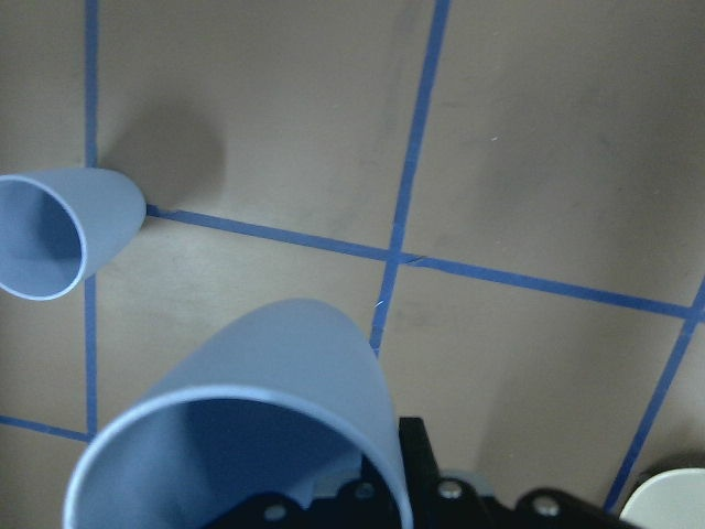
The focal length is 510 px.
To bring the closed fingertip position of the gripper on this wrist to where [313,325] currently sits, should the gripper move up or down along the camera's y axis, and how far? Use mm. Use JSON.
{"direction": "up", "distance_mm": 38}

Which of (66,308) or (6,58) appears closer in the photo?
(6,58)

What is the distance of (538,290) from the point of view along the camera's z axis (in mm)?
396

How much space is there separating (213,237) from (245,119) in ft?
0.314

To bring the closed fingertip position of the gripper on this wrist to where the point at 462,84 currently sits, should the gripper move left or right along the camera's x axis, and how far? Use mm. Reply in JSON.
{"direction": "right", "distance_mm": 62}

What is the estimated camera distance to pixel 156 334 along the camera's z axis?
43.9 centimetres

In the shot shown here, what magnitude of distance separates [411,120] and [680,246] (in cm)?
21.8

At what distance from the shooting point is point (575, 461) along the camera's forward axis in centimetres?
44.3

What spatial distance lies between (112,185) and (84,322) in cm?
14.9

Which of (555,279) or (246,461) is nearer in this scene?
(246,461)

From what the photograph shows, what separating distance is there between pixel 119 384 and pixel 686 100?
500 millimetres

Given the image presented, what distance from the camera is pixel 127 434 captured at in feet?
0.456

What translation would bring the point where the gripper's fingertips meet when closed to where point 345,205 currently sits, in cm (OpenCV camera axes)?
(-1.9, -10.2, 22.7)

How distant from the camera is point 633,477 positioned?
0.443 metres

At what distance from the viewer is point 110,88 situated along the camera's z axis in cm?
37.5

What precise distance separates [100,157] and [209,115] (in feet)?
0.311

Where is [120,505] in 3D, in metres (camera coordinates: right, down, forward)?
(-0.062, 0.064, 0.136)

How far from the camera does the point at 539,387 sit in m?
0.423

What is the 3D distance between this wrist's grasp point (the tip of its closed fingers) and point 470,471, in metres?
0.334

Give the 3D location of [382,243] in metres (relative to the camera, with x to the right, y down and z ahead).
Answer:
(0.022, -0.017, 0.395)

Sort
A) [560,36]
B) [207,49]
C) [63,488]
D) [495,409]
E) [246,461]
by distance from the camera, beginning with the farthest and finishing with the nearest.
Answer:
[63,488] > [495,409] > [207,49] > [560,36] > [246,461]

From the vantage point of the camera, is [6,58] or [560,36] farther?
[6,58]

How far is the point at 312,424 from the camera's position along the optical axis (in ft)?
0.644

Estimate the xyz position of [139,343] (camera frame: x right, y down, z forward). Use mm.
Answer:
(-186, 68, 443)

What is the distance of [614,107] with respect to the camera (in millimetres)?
348

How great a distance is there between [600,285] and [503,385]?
11.1 centimetres

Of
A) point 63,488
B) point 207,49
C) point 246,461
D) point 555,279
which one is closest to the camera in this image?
point 246,461
